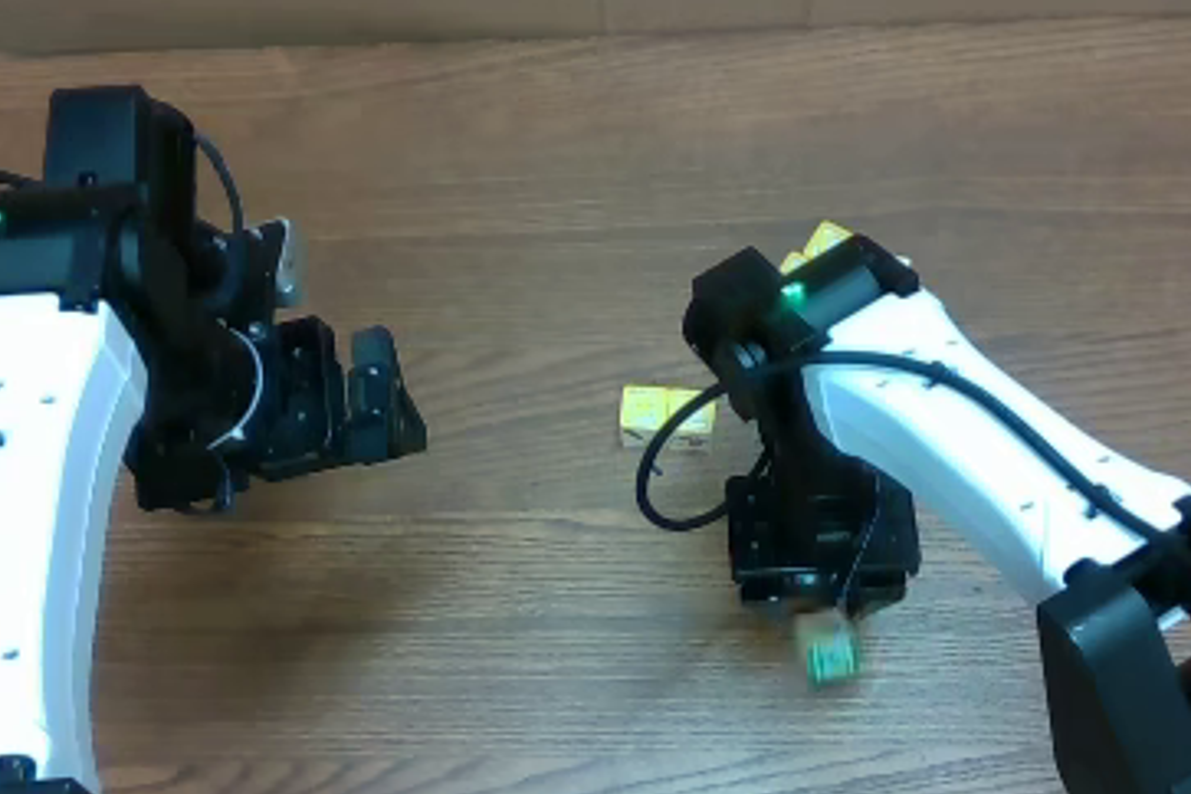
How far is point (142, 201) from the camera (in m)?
0.563
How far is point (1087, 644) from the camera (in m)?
0.493
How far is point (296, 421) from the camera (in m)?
0.691
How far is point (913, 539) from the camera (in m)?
0.803
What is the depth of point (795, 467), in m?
0.738
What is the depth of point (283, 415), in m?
0.694
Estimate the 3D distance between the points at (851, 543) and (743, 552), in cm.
5.9
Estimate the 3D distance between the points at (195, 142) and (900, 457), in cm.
33.2
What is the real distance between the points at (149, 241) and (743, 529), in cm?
37.0
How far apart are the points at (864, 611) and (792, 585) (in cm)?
6.1
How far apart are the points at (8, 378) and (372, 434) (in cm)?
21.9
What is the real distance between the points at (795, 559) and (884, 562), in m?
0.047
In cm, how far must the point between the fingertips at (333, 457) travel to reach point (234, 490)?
5.4
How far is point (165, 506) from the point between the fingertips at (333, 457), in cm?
9.7
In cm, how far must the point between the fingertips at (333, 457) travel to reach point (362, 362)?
9.8
